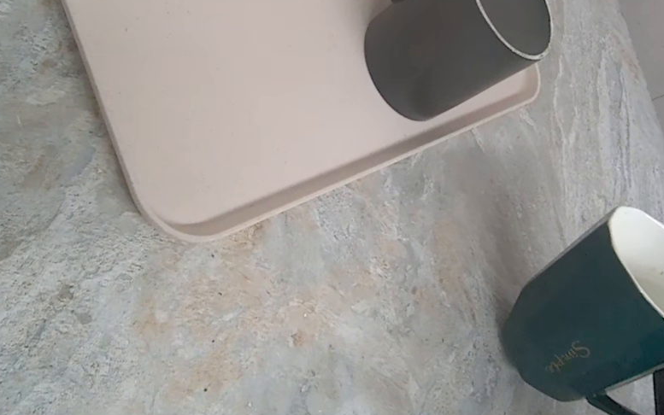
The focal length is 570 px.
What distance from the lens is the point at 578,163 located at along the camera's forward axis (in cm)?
52.3

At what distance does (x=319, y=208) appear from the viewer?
0.34 metres

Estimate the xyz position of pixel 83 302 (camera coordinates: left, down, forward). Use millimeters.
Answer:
(109, 37, 258)

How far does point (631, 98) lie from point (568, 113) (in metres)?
0.14

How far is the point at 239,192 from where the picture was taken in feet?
1.02

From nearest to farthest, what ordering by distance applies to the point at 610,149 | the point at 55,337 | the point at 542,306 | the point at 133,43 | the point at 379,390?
the point at 55,337
the point at 133,43
the point at 379,390
the point at 542,306
the point at 610,149

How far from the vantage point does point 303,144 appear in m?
0.34

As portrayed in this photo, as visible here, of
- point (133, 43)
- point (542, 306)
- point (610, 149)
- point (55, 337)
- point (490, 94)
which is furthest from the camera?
point (610, 149)

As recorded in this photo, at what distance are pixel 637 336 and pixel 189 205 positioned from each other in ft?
0.85

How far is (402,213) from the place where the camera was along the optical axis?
0.38 meters

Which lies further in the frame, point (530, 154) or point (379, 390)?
point (530, 154)

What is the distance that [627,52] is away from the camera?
2.114 feet

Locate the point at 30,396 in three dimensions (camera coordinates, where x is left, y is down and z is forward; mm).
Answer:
(121, 69, 240)

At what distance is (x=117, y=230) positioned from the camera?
0.27 meters

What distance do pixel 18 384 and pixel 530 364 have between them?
301 mm

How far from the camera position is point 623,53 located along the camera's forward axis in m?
0.64

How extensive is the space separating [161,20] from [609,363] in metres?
0.32

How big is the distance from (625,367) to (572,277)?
56 millimetres

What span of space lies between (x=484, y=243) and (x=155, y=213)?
9.67 inches

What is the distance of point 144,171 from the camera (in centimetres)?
28.2

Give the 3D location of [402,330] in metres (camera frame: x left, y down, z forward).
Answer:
(-0.043, 0.068, 0.361)

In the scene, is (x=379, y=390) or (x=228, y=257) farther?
(x=379, y=390)

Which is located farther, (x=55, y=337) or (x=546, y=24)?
(x=546, y=24)
